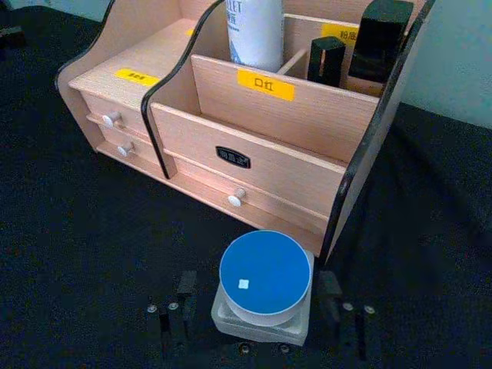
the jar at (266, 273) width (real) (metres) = 0.05
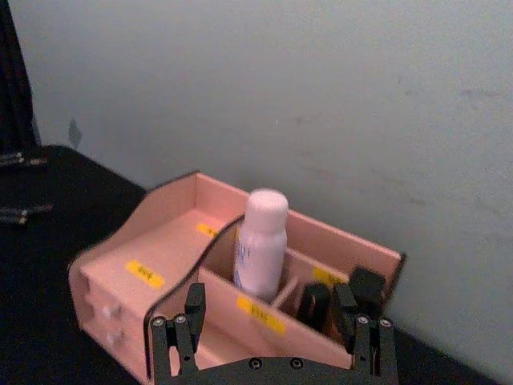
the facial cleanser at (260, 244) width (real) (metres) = 0.04
